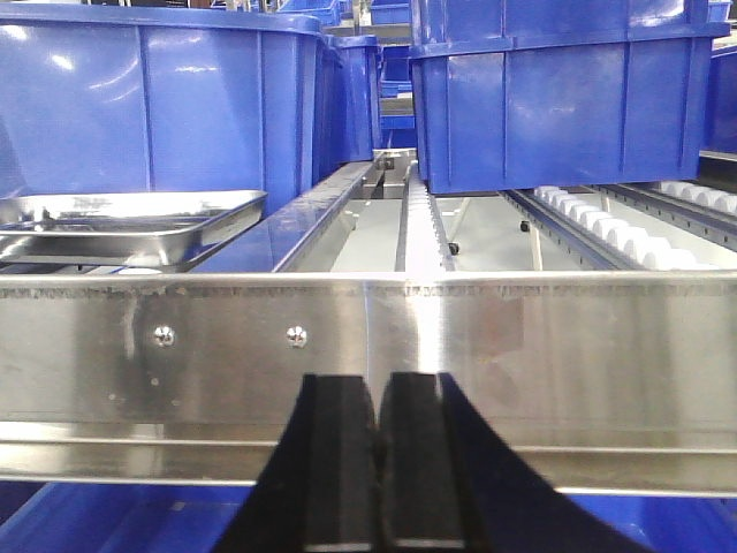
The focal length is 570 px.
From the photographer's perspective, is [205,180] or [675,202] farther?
[675,202]

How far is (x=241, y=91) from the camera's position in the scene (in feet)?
1.647

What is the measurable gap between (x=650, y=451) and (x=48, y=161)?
51.6 centimetres

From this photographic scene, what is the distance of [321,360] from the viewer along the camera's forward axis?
0.240m

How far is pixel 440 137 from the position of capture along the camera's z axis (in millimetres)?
676

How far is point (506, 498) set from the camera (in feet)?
0.244

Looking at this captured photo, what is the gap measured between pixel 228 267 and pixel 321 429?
0.670ft

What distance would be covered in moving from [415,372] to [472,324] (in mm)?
31

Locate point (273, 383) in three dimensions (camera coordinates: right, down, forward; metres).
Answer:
(-0.040, 0.053, 0.243)

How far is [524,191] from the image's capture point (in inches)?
28.72

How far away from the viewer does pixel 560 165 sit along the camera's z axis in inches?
27.63

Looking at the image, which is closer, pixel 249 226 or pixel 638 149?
pixel 249 226

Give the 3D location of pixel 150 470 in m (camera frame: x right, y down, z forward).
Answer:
(-0.097, 0.095, 0.257)

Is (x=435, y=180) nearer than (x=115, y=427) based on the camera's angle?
No

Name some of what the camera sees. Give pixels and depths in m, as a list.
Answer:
- steel rail [553,345]: 0.233 m

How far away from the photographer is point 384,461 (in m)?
0.089

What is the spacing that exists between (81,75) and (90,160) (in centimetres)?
7.3

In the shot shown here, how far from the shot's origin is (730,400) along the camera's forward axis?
0.230m
